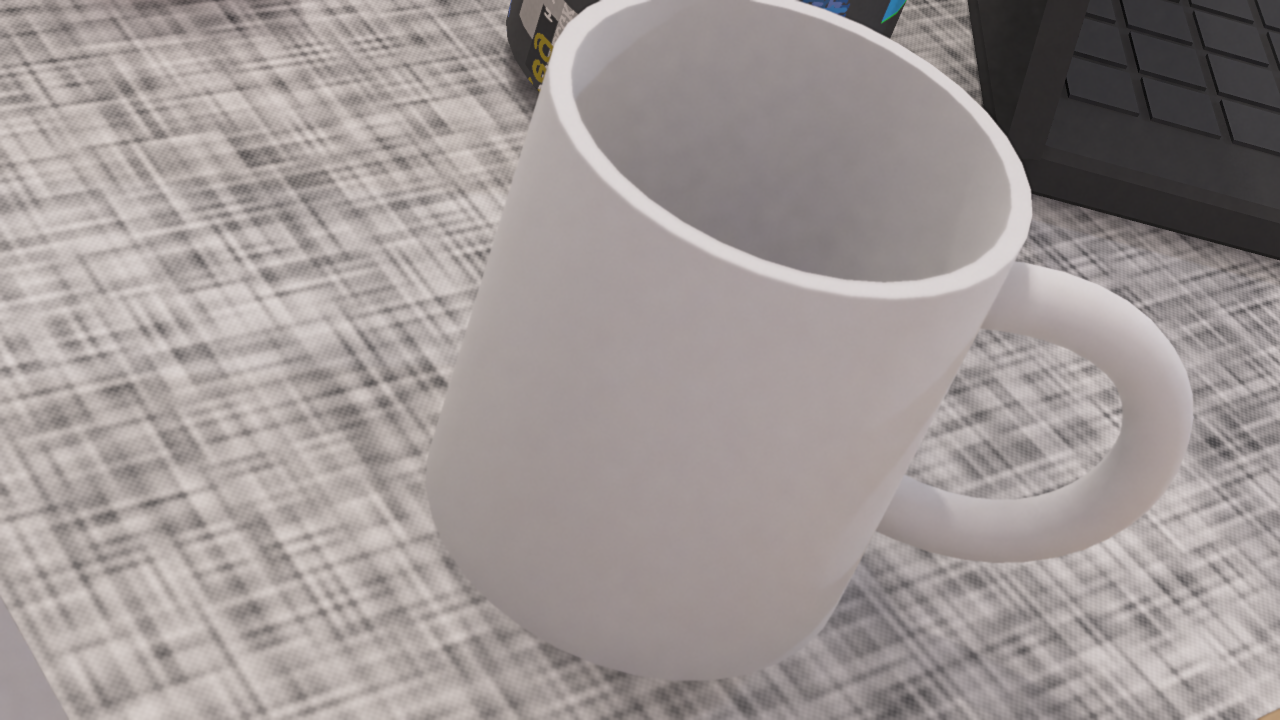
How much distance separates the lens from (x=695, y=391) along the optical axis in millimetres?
276

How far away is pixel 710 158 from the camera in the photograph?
331 millimetres

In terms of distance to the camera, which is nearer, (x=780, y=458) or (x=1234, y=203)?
(x=780, y=458)

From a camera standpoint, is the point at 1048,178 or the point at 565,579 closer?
the point at 565,579

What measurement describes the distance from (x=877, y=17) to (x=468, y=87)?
0.08m

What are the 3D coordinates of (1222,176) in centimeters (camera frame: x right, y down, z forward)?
(12.2, -3.8, 44.5)

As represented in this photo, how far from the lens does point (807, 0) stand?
379mm

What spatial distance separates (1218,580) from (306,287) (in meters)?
0.16

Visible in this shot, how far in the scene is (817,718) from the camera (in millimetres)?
315

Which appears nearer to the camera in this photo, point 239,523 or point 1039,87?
point 239,523

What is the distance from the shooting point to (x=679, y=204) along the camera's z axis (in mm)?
337

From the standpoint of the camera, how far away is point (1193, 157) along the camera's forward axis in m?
0.45

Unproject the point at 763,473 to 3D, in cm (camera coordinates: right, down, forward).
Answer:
(1.7, 1.5, 28.5)

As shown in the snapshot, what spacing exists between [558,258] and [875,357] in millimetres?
44

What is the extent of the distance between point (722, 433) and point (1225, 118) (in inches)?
8.92

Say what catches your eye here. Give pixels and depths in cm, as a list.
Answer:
- mug (730, 386): 27.5 cm

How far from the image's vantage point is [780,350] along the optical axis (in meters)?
0.27

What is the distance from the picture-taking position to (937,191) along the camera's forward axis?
31.5 cm
